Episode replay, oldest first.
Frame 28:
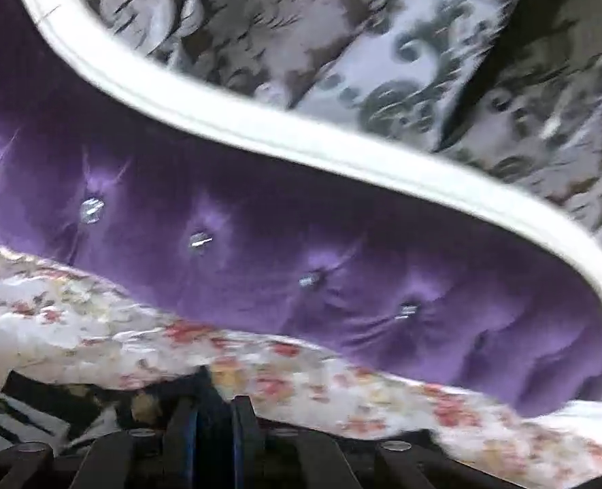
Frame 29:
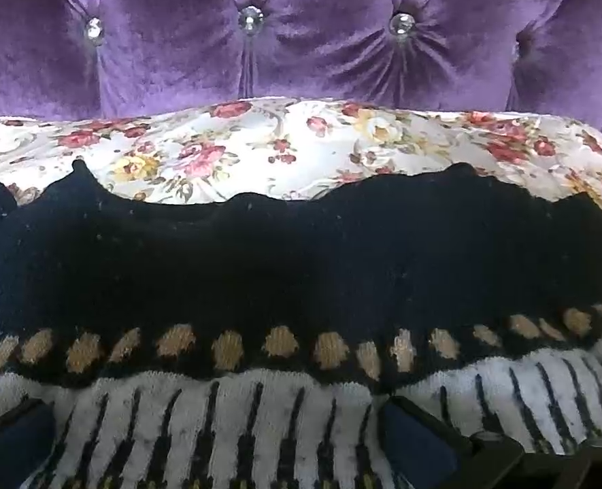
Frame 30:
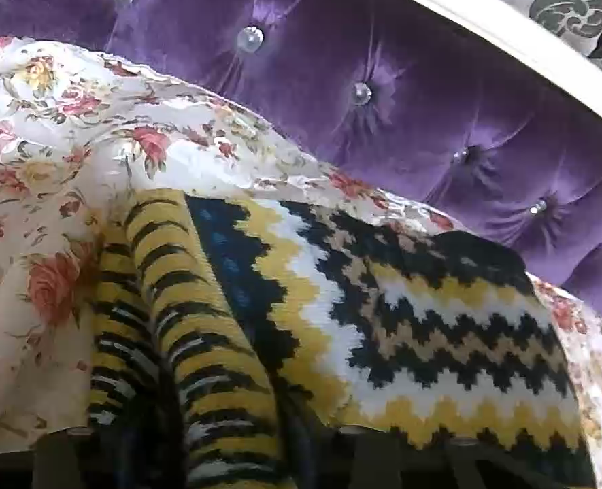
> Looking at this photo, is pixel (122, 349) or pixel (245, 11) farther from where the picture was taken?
pixel (245, 11)
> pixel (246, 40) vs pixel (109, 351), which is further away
pixel (246, 40)
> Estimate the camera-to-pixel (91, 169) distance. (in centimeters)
18.5 centimetres
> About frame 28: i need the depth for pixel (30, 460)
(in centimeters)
7.4 centimetres
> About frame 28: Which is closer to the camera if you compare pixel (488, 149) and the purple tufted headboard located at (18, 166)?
the purple tufted headboard located at (18, 166)
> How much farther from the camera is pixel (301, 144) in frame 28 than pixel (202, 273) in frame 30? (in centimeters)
25.1 centimetres
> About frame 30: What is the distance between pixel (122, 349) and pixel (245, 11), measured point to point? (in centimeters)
25.1 centimetres
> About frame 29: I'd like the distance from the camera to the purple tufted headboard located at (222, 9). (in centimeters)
26.5 centimetres
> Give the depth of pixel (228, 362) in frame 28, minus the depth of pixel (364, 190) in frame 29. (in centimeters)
14.7 centimetres
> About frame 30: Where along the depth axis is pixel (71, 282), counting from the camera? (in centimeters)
14.9 centimetres
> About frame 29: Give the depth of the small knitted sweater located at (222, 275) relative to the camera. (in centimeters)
14.7 centimetres
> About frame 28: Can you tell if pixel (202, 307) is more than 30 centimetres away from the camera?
yep
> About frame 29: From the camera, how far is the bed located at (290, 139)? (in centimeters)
23.5 centimetres
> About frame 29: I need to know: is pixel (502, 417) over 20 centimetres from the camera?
nope
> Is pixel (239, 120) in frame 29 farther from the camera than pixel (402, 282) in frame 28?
nope
